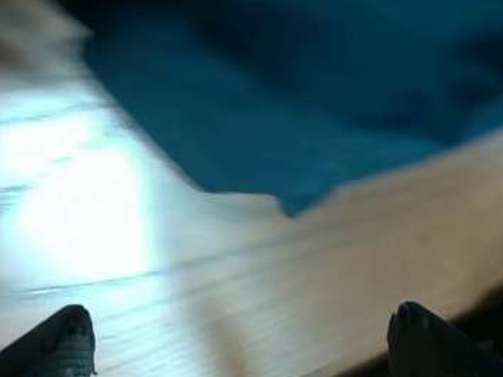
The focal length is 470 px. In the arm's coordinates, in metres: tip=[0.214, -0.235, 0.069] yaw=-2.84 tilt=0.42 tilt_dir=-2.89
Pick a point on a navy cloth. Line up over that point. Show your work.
Navy cloth: pixel (335, 36)
Where the gripper would land: (145, 161)
Offset right in the picture ≈ 0.072 m
Offset up in the picture ≈ 0.038 m
Picture right, in the arm's axes = (cos(yaw), sin(yaw)) = (cos(-2.84), sin(-2.84)) = (-0.955, -0.297)
Picture up, in the arm's axes = (-sin(yaw), cos(yaw)) = (0.297, -0.955)
Move = offset right × picture right + offset up × picture up = 0.072 × (-0.955, -0.297) + 0.038 × (0.297, -0.955) = (-0.057, -0.058) m
Goal = tip + move = (0.214, -0.235) + (-0.057, -0.058) = (0.157, -0.293) m
Distance to move = √((-0.057)² + (-0.058)²) = 0.081 m
Lined up to begin with (within 0.02 m)? 0.081 ≥ 0.02, so no
